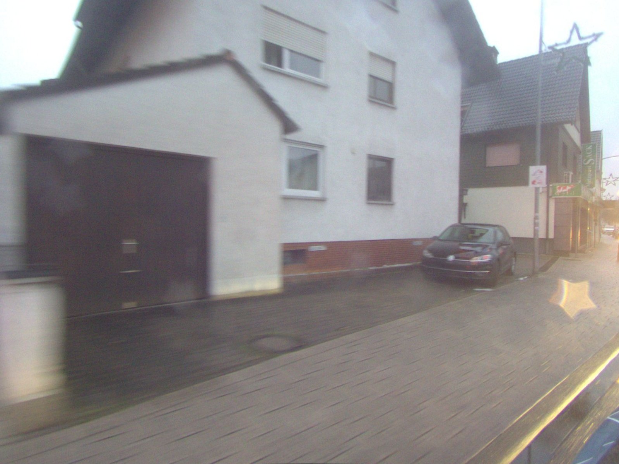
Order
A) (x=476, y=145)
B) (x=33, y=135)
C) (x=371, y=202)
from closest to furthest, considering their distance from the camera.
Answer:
(x=33, y=135)
(x=371, y=202)
(x=476, y=145)

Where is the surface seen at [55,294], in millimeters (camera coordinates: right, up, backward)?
(-3310, -784, -5034)

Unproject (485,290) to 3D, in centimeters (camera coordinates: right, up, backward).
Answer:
(378, -121, -823)

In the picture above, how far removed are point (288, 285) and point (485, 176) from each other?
16.8 meters

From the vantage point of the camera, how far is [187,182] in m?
6.14

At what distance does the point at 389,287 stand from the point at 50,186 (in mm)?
6203

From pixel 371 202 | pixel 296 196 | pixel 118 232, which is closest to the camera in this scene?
pixel 118 232

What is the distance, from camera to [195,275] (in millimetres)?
6319

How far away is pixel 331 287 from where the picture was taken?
803cm

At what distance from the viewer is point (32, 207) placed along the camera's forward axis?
4833mm

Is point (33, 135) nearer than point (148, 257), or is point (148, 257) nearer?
point (33, 135)

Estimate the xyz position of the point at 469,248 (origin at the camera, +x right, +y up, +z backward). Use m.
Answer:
(3.66, -0.37, -8.80)

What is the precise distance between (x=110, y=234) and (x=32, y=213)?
0.93 metres

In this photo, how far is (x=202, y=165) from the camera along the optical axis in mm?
6304

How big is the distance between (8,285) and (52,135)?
3142 millimetres

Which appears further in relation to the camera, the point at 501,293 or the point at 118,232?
the point at 501,293

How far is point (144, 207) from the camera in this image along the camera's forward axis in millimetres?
5714

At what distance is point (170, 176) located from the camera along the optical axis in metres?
5.95

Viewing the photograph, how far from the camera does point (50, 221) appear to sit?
196 inches

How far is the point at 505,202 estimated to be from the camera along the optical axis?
20.4m

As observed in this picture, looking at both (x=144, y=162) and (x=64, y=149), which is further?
(x=144, y=162)

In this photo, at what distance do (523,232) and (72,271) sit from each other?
67.2 ft

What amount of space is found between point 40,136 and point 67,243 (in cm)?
134
